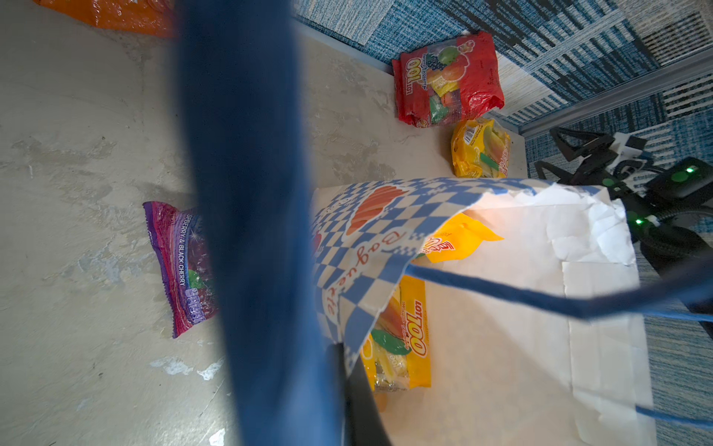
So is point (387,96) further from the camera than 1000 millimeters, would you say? no
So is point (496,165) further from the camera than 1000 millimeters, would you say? no
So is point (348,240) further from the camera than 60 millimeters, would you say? yes
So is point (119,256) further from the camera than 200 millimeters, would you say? yes
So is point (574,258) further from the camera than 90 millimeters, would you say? yes
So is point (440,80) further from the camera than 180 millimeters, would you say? yes
